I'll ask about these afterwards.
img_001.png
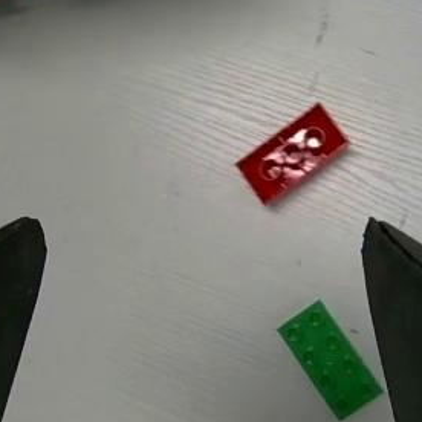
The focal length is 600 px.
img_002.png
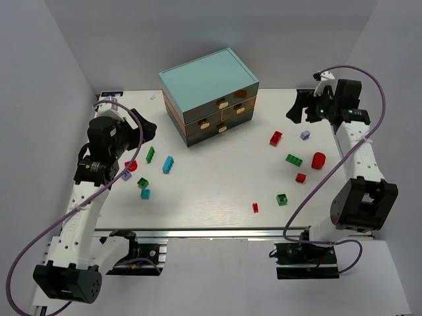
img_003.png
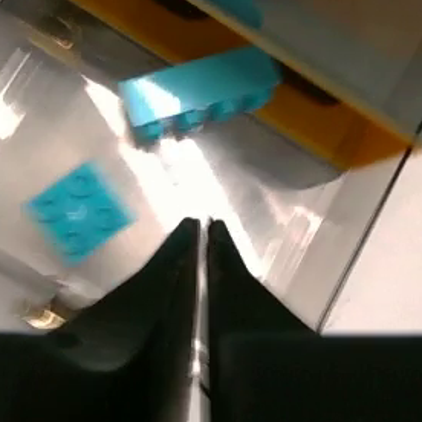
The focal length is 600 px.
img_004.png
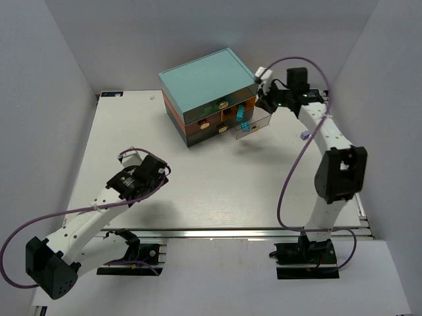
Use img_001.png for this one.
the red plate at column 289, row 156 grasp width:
3.3 centimetres
